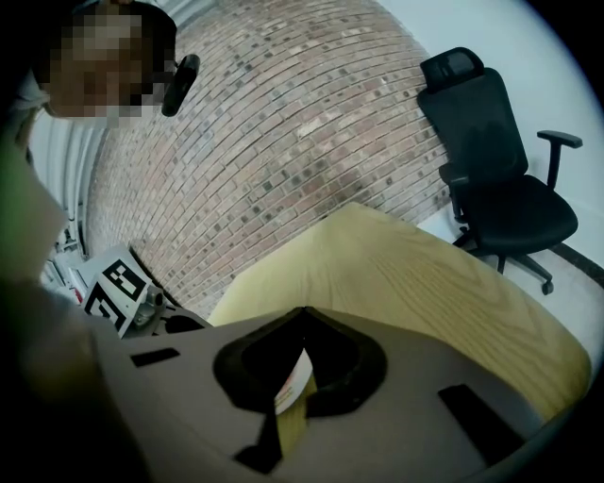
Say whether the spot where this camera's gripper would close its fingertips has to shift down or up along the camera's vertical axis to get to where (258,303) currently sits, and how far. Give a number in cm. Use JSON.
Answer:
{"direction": "down", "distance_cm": 9.7}

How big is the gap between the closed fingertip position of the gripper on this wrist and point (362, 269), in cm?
13.2

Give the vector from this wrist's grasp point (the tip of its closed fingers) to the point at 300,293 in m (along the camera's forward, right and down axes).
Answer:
(0.134, 0.002, 0.046)

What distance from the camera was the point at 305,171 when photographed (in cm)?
63.5

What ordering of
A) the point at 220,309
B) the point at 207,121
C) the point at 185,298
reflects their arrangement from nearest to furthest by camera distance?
the point at 220,309 → the point at 207,121 → the point at 185,298

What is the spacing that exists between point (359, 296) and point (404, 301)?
0.055m

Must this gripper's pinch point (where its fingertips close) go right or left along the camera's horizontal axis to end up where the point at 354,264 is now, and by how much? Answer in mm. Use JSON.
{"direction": "right", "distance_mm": 89}

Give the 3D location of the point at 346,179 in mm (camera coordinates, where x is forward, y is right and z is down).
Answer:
(644, 211, -280)

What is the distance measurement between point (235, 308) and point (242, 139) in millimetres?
718

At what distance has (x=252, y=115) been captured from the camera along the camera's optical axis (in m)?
0.531

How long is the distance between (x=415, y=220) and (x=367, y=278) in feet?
2.627

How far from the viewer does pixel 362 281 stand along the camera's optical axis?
0.586 feet

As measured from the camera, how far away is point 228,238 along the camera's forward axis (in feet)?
2.538

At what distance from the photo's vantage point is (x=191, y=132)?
1.778 feet

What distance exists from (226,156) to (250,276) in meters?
0.593

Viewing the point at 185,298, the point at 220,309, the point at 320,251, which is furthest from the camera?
the point at 185,298

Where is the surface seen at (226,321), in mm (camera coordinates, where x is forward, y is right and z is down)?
(312, -201, 218)

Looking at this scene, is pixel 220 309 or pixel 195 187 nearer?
pixel 220 309

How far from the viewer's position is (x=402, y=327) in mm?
100

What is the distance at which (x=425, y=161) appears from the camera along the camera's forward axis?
22.76 inches

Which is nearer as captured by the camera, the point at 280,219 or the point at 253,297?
the point at 253,297

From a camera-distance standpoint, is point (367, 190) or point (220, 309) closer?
point (220, 309)

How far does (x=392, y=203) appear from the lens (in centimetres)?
67.9

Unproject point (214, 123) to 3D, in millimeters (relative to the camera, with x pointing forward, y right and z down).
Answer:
(534, -449, -581)

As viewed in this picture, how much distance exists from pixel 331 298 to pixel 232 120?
840 mm

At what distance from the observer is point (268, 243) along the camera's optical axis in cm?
78.2

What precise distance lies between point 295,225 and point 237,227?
0.329 metres
